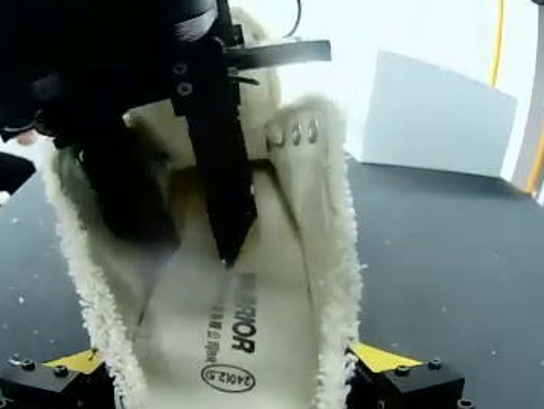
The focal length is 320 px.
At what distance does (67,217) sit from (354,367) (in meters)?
0.108

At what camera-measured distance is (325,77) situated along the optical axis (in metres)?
0.470

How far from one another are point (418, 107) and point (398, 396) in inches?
14.87

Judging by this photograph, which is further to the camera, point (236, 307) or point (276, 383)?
point (236, 307)

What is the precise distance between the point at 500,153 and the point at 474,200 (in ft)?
0.606

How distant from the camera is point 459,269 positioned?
208mm

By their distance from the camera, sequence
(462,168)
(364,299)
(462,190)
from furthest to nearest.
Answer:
(462,168) > (462,190) > (364,299)

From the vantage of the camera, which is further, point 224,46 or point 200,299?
point 200,299

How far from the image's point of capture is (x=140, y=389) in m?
0.070

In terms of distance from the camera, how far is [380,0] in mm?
1224

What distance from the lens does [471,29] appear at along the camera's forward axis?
127.3 centimetres

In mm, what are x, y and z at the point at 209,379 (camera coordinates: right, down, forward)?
(-19, 56, 92)

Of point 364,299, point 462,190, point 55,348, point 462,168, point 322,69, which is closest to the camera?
point 55,348

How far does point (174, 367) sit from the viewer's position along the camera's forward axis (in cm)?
9.4

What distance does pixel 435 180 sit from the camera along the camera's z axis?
37.0 cm

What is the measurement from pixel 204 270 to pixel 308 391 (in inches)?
2.95

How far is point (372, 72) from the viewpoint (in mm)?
338

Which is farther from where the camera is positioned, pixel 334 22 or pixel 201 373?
pixel 334 22

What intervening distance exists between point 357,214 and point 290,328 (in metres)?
0.165

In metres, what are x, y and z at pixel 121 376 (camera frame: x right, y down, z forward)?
(-0.039, 0.045, 0.070)

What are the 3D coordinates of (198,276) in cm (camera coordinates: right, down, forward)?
(-3.3, 3.2, 14.0)

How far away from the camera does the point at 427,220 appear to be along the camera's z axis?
0.886ft

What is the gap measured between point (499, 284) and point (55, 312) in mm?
291
